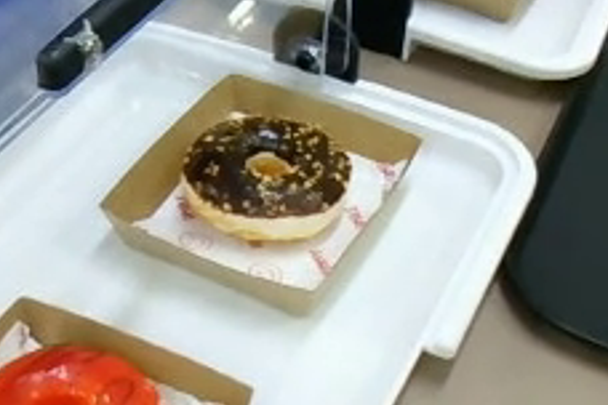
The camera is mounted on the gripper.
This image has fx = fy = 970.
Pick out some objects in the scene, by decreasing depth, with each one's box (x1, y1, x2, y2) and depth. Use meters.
brown cardboard box: [101, 75, 421, 314], 0.539 m
chocolate donut: [181, 115, 352, 242], 0.529 m

